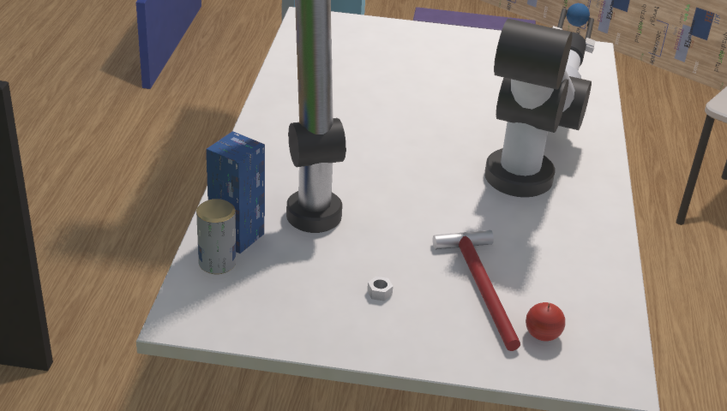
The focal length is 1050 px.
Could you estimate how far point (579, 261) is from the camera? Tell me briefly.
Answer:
Point (579, 261) sits 1.94 metres from the camera.
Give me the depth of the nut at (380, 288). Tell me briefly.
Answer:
The nut at (380, 288) is at a depth of 1.81 metres.
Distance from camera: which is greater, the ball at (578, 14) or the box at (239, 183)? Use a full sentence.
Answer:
Between the ball at (578, 14) and the box at (239, 183), the one lying at greater depth is the ball.
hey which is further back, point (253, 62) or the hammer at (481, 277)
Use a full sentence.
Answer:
Of the two, point (253, 62) and the hammer at (481, 277), the farther is point (253, 62).
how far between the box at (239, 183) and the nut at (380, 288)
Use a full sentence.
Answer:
The Euclidean distance from the box at (239, 183) to the nut at (380, 288) measures 0.30 metres.
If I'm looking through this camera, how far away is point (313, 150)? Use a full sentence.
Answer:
In this image, the depth of point (313, 150) is roughly 1.86 metres.
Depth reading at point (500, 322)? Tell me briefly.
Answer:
The camera's distance to point (500, 322) comes out to 1.76 metres.
